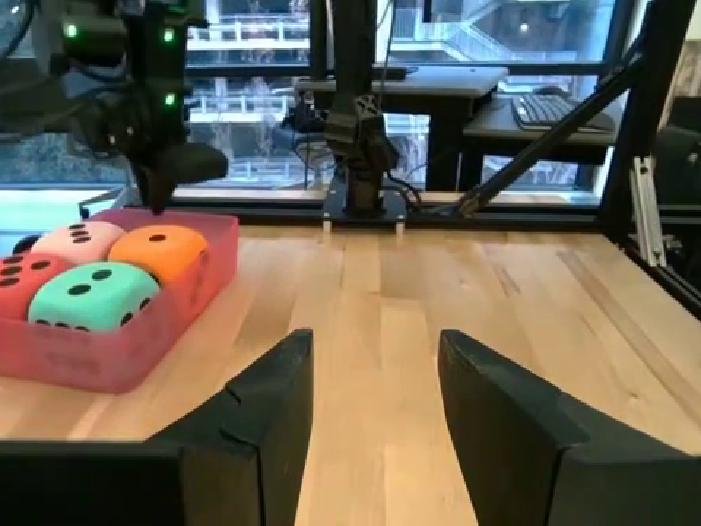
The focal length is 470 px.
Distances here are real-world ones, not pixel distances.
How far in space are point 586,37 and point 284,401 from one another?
2946mm

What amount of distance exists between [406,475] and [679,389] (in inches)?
10.05

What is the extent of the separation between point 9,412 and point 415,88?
0.980 metres

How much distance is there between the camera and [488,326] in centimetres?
48.3

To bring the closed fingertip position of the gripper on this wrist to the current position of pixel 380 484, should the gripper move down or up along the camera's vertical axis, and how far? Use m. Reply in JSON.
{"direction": "down", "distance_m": 0.128}

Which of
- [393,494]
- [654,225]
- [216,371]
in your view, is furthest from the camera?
[654,225]

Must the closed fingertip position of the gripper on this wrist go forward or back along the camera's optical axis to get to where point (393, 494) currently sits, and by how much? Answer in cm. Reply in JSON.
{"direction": "forward", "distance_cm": 19.9}

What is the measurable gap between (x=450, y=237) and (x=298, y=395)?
2.002ft

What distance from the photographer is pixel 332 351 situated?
1.445ft

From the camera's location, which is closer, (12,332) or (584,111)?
(12,332)

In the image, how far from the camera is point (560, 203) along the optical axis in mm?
746

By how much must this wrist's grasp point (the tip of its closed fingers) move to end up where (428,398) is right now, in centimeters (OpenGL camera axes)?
(5.8, -9.1, -27.9)

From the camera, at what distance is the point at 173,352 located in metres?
0.432

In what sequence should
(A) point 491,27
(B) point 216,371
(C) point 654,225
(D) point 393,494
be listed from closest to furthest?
(D) point 393,494, (B) point 216,371, (C) point 654,225, (A) point 491,27

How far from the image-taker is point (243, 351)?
1.435 ft

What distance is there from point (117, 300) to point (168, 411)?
97mm

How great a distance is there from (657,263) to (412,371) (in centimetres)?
38.1

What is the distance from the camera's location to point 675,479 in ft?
0.142

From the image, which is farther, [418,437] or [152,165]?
[152,165]

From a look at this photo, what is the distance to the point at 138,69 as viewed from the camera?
43.1 centimetres

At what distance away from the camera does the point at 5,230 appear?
104.98 inches

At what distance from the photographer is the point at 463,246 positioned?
646mm

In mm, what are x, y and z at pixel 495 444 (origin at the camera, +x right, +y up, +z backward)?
(24, -30, -78)

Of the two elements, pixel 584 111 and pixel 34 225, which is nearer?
pixel 584 111

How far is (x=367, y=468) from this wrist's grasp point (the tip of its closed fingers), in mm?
249

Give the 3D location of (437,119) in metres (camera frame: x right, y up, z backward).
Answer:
(0.198, 0.331, -1.100)

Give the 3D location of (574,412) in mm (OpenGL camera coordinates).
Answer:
(32, -22, -69)
